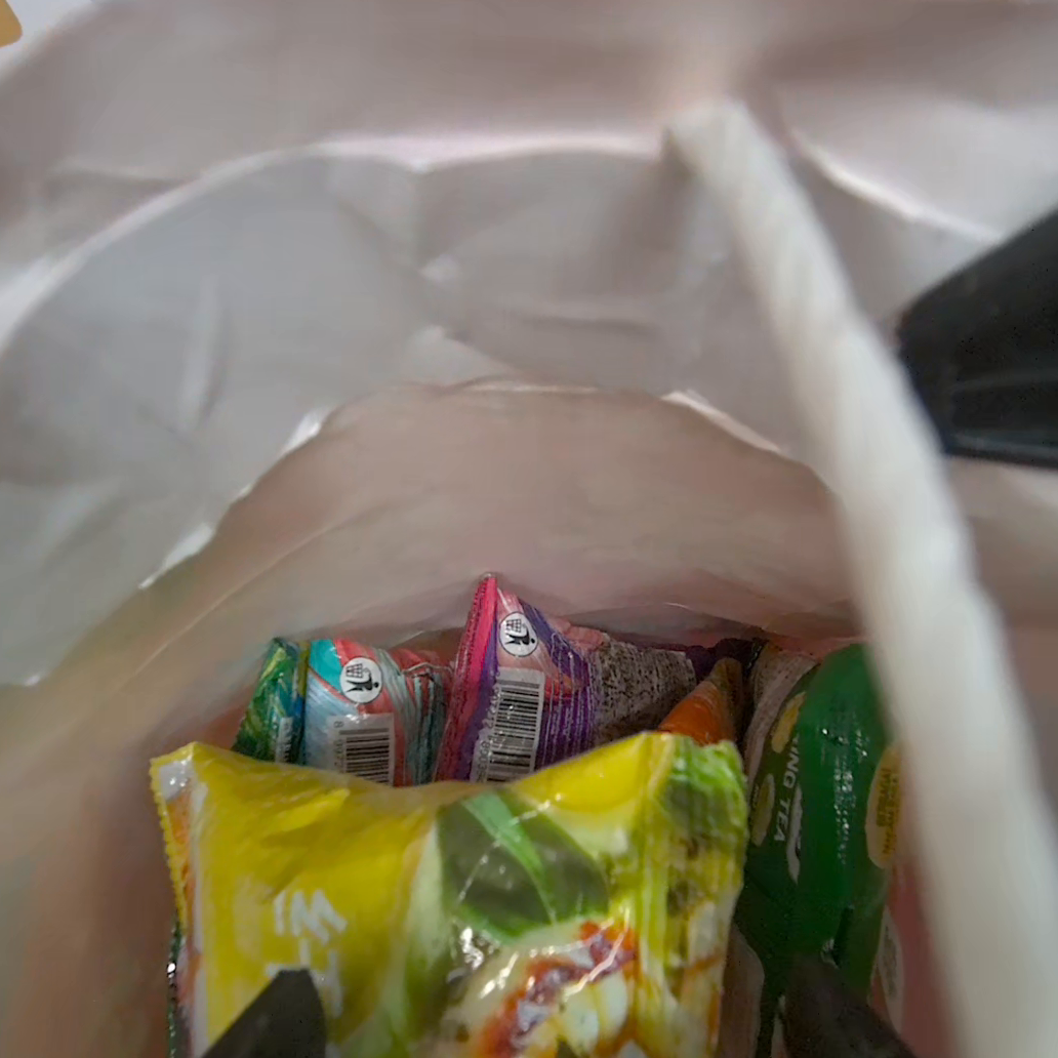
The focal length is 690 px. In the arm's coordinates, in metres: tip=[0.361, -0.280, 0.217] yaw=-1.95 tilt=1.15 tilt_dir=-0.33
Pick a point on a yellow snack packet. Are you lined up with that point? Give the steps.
Yellow snack packet: pixel (440, 904)
Going straight down, the gripper lands at: (560, 999)
Offset right in the picture ≈ -0.012 m
Offset up in the picture ≈ 0.006 m
Picture right, in the arm's axes = (cos(yaw), sin(yaw)) = (cos(-1.95), sin(-1.95)) = (-0.370, -0.929)
Picture up, in the arm's axes = (-sin(yaw), cos(yaw)) = (0.929, -0.370)
Move = offset right × picture right + offset up × picture up = -0.012 × (-0.370, -0.929) + 0.006 × (0.929, -0.370) = (0.010, 0.009) m
Goal = tip + move = (0.361, -0.280) + (0.010, 0.009) = (0.371, -0.271) m
Length of the move = √(0.010² + 0.009²) = 0.013 m
Lined up (within 0.02 m)? 0.013 < 0.02, so yes
